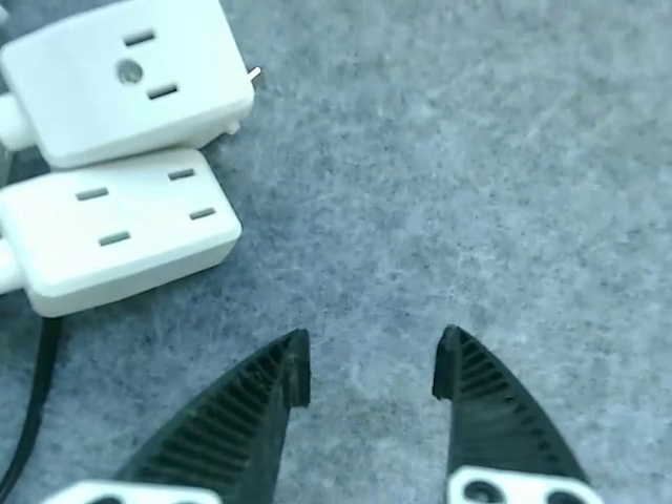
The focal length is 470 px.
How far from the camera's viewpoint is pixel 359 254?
0.15m

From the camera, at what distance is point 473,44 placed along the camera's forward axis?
0.504 ft

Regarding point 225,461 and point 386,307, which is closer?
point 225,461

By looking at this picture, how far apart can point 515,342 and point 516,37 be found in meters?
0.10

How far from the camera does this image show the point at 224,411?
0.10 meters

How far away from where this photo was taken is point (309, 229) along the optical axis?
0.494ft

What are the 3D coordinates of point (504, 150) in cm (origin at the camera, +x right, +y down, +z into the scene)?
(5.0, -3.3, 15.3)

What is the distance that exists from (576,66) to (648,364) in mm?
98

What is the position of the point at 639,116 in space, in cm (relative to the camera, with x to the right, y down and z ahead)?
(9.4, -4.4, 15.4)

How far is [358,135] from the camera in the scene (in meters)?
0.15

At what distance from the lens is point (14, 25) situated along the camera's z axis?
148 millimetres

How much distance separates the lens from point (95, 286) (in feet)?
0.37

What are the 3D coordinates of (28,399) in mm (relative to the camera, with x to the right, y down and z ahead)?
(-98, 45, 144)

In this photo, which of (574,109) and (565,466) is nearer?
(565,466)

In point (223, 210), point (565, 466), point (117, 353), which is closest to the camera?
point (565, 466)

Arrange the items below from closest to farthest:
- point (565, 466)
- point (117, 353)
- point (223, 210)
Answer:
point (565, 466) → point (223, 210) → point (117, 353)

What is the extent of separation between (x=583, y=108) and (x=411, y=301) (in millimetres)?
84

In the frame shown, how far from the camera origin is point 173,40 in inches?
4.43

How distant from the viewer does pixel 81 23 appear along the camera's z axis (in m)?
0.11

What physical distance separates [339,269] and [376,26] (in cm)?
7.9

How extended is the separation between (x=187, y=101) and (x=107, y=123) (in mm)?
19
